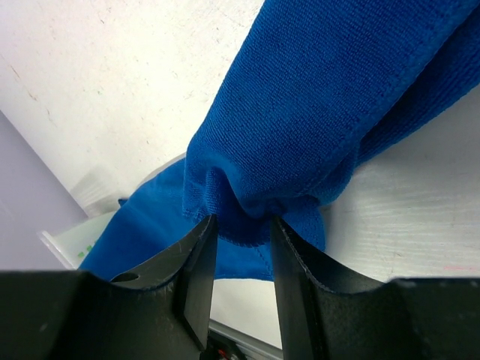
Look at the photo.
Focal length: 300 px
- the blue towel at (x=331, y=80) fingertip range: 81mm
